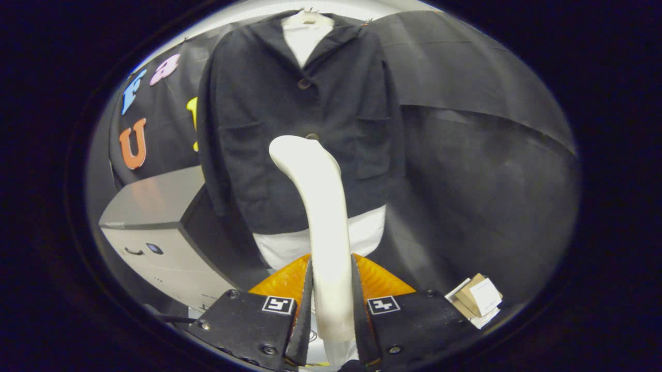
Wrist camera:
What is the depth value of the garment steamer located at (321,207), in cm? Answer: 12.5
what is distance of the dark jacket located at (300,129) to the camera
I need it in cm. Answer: 26.2
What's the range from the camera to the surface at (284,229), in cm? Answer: 31.6
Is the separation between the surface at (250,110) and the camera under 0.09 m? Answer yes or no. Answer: no
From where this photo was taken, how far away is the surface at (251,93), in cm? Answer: 20.7
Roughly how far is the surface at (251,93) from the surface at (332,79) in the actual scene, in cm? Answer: 14.8
